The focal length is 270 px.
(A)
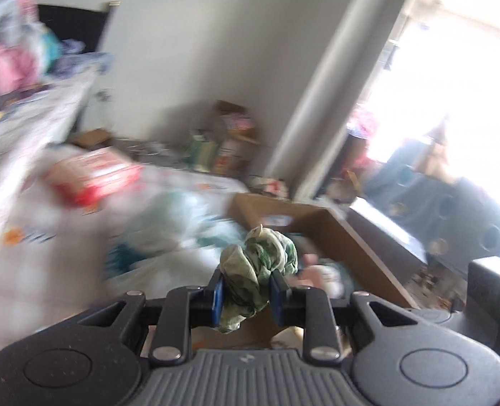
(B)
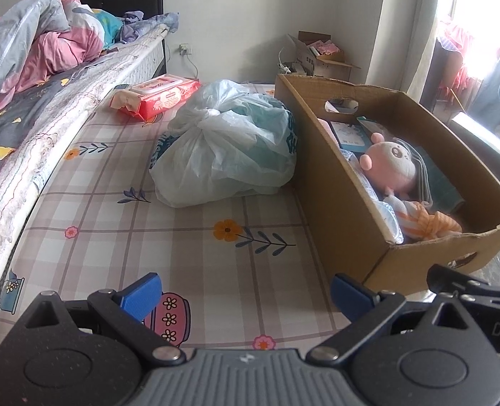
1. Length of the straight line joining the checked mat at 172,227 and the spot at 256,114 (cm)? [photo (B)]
Taking depth into account, the checked mat at 172,227 and the spot at 256,114 are 18.1 cm apart.
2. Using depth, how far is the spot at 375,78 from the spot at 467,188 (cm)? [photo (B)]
Measured in 3D, the distance from the spot at 375,78 to the spot at 467,188 is 147.8 cm.
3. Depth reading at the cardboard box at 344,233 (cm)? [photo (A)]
The depth of the cardboard box at 344,233 is 60.2 cm.
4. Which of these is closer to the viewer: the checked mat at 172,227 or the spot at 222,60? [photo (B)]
Of the checked mat at 172,227 and the spot at 222,60, the camera is closer to the checked mat at 172,227.
